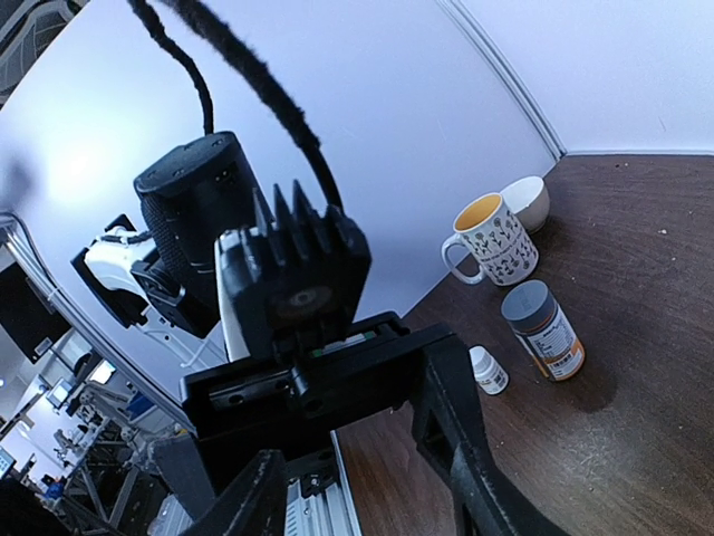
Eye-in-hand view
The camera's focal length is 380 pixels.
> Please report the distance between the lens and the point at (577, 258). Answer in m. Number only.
0.475
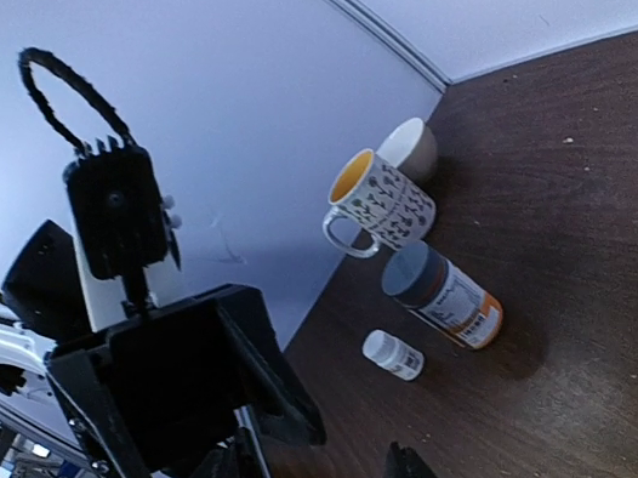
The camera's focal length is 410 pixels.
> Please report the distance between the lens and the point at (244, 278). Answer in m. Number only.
0.709
